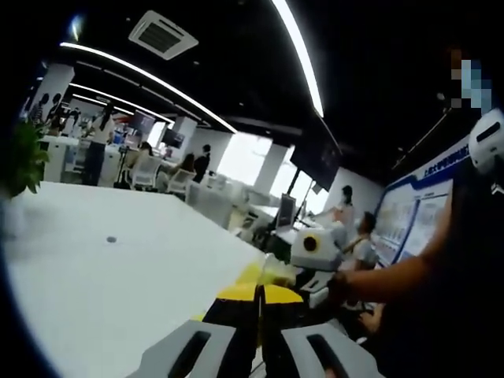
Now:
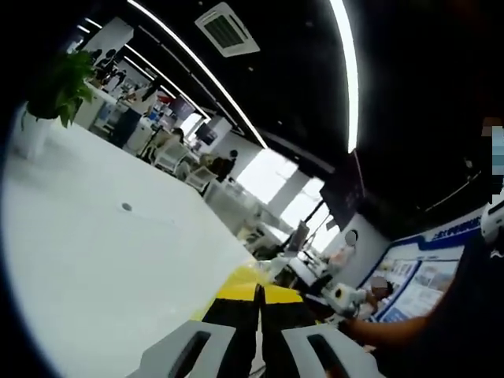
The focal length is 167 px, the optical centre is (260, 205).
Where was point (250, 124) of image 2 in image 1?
[214, 114]
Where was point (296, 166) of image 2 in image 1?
[270, 140]
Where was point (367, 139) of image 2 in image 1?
[329, 94]
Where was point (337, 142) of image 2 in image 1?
[300, 105]
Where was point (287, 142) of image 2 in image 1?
[255, 120]
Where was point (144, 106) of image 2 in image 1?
[105, 134]
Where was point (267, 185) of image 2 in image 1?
[248, 167]
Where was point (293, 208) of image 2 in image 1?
[279, 181]
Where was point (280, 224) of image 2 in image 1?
[271, 200]
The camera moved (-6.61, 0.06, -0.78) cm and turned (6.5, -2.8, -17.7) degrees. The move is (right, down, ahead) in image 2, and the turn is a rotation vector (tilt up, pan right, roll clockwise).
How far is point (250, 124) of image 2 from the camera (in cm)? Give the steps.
Match in image 1: (214, 114)
Lens distortion: too large to triangulate
Depth ≈ 447.9 cm
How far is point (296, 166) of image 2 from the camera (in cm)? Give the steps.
Match in image 1: (270, 140)
Lens distortion: small
Without the rotation = (270, 140) rotated by (-6.5, 2.8, 17.7) degrees = (294, 167)
Parallax in x = 294 − 296 = -2 px, too small to triangulate
Depth ≈ 521.9 cm
